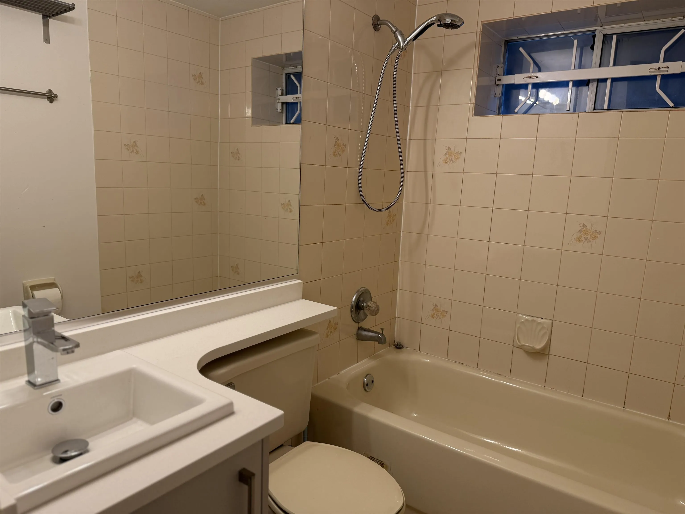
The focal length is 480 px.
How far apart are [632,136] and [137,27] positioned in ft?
5.71

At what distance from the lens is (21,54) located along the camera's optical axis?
1034 millimetres

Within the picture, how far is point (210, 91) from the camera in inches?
56.2

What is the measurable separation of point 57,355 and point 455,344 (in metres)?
1.74

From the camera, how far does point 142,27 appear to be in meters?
1.24

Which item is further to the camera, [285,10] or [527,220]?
[527,220]

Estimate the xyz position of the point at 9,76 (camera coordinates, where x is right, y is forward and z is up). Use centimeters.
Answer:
(-71, 102, 38)

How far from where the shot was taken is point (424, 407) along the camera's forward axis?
2.35 meters

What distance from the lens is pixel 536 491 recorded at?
58.8 inches

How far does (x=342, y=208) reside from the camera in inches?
79.0

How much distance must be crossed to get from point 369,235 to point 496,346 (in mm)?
779

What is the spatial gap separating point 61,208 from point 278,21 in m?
0.94

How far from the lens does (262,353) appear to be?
56.6 inches

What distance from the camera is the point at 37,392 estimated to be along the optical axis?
3.19 ft

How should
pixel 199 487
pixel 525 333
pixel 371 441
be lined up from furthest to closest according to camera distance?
pixel 525 333 > pixel 371 441 > pixel 199 487

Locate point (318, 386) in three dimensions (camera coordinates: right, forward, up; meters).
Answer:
(-0.10, 1.98, -0.53)

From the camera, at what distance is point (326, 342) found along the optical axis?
2037 millimetres

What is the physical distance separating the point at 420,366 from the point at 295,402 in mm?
963

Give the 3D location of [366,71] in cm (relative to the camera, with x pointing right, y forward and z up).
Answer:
(10, 201, 77)

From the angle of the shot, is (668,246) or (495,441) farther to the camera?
(495,441)

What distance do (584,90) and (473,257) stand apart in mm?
864

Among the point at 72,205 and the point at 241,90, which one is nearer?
the point at 72,205

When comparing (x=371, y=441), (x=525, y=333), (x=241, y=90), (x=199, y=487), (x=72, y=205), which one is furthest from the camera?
(x=525, y=333)
